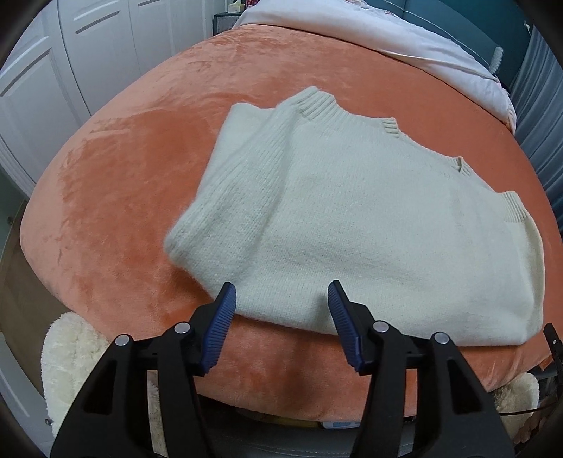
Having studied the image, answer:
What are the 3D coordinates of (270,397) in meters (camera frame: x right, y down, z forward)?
(-0.008, 0.115, 0.112)

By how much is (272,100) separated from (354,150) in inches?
5.94

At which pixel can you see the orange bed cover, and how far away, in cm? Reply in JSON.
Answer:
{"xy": [123, 183], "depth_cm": 16.7}

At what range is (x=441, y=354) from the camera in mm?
51

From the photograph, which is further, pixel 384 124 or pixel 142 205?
pixel 384 124

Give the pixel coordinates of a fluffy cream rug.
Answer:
(70, 359)

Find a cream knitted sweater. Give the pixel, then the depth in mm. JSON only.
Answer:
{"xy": [352, 218], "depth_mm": 145}

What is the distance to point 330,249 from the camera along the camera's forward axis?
0.443 feet

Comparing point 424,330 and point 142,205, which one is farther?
point 142,205

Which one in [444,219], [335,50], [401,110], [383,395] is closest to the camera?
[383,395]

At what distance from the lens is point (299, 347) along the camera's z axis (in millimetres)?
129

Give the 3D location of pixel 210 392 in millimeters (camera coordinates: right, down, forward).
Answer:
(-48, 111, 107)

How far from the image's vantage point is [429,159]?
205 millimetres

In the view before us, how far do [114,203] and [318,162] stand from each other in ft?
0.618

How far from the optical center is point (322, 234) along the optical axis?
0.450 ft

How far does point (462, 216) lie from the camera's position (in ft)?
0.539

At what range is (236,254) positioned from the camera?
0.125m

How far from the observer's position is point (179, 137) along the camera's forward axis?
0.662 feet

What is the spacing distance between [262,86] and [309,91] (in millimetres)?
113

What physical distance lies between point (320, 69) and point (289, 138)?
31.0 centimetres
